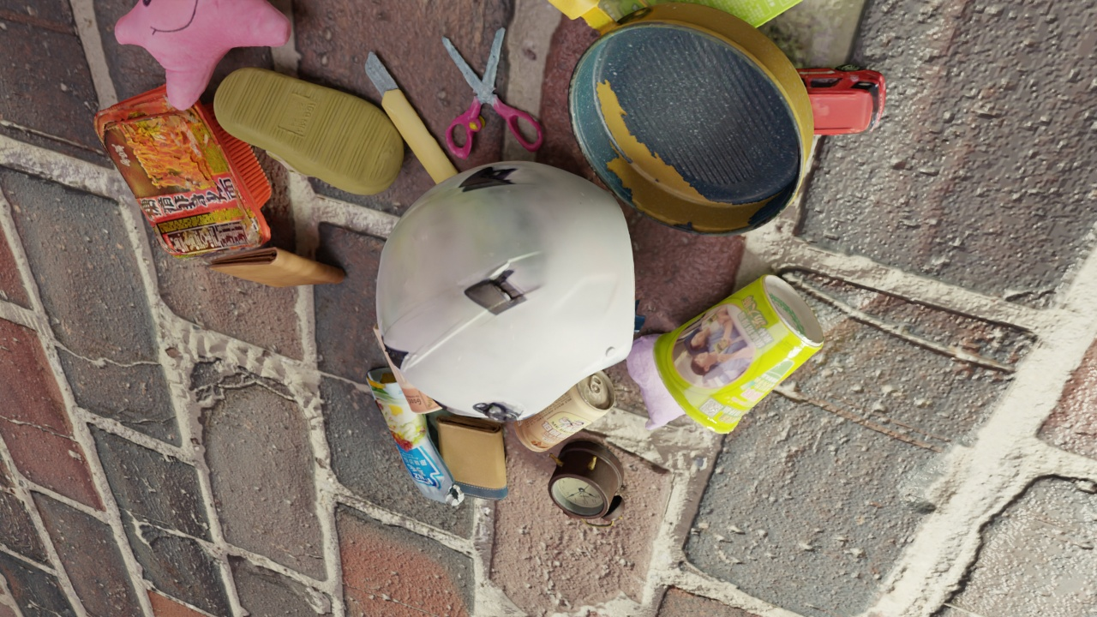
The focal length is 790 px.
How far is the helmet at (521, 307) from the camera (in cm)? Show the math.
Edges: (375, 291), (634, 291)
Real size ≈ 22.5 cm
Size in pixels = 634 - 375 = 259 px
Distance = focal length × real size / size in pixels = 790 × 22.5 / 259 = 68.6 cm
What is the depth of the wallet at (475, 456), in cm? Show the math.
Edges: (472, 417), (473, 496)
Real size ≈ 9.9 cm
Size in pixels = √((473 - 472)² + (496 - 417)²) = 79 px
Distance = focal length × real size / size in pixels = 790 × 9.9 / 79 = 99.0 cm
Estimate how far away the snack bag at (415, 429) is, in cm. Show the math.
Edges: (379, 367), (447, 504)
Real size ≈ 19.1 cm
Size in pixels = √((447 - 379)² + (504 - 367)²) = 153 px
Distance = focal length × real size / size in pixels = 790 × 19.1 / 153 = 98.6 cm
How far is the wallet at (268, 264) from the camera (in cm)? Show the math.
Edges: (209, 263), (344, 277)
Real size ≈ 15.6 cm
Size in pixels = √((344 - 209)² + (277 - 263)²) = 136 px
Distance = focal length × real size / size in pixels = 790 × 15.6 / 136 = 90.6 cm
